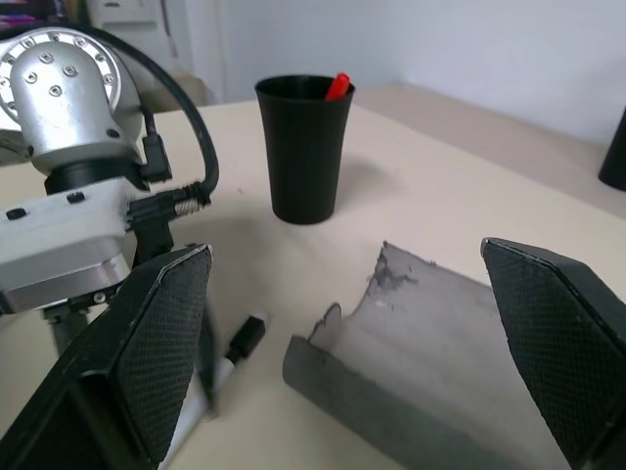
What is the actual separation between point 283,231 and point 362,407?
176mm

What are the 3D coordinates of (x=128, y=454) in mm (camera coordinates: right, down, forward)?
(-29, 36, 62)

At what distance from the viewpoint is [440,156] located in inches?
18.75

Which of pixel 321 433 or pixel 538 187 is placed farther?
pixel 538 187

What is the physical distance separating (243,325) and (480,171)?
0.344 meters

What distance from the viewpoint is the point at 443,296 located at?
0.865 feet

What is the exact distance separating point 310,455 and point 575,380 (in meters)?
0.143

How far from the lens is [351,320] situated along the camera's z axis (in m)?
0.246

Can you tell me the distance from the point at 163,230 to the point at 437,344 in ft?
0.554

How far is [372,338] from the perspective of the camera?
0.771 ft

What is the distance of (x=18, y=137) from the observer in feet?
0.641

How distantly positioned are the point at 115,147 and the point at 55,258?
8.1 centimetres

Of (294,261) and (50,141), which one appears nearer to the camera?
(50,141)

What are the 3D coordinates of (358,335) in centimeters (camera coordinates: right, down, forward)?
(3.1, 6.2, 23.6)

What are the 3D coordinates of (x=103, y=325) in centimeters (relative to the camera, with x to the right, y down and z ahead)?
(-3.3, 1.5, 6.2)

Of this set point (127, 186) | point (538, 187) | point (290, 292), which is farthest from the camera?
point (538, 187)

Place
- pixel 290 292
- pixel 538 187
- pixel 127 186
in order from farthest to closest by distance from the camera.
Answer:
1. pixel 538 187
2. pixel 290 292
3. pixel 127 186

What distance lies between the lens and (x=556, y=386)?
0.233 feet

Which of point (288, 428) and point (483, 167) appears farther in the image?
point (483, 167)

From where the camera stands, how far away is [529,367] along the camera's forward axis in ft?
0.260

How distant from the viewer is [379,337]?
9.26 inches

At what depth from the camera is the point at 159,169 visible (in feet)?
0.669

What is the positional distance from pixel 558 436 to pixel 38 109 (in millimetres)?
226
